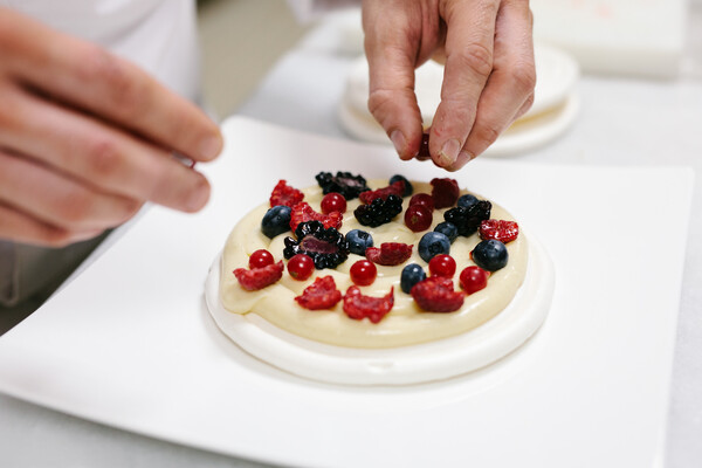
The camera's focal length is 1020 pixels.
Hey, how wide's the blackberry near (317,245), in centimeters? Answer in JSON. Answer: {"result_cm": 1.9}
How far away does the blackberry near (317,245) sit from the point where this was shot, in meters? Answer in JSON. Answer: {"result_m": 0.446}
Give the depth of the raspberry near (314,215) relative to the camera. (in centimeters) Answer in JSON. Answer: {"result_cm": 46.8}
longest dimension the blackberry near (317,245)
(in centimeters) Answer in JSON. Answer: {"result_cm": 2.8}
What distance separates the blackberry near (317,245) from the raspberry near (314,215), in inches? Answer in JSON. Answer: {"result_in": 1.0}
